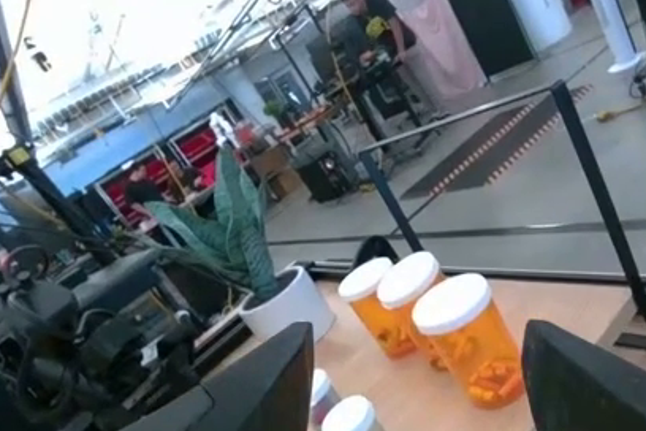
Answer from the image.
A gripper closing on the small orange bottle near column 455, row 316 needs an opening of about 3.7 cm.
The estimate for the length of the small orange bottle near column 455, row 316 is 7.7 cm.
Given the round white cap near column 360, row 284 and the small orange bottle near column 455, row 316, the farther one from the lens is the round white cap.
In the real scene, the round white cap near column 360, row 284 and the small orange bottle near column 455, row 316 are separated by 12.2 cm, point to point.
